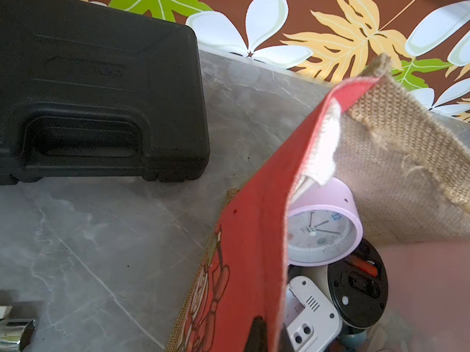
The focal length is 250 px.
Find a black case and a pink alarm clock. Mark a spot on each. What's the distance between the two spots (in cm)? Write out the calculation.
Black case: pixel (58, 86), depth: about 23.8 cm
Pink alarm clock: pixel (324, 223), depth: about 22.6 cm
Offset across the image: about 27.5 cm
Depth offset = 23.8 - 22.6 = 1.2 cm
Distance = sqrt(offset across the image^2 + depth offset^2) = sqrt(27.5^2 + 1.2^2) = 27.5 cm
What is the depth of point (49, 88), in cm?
23.3
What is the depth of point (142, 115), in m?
0.261
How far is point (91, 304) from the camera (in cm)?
24.4
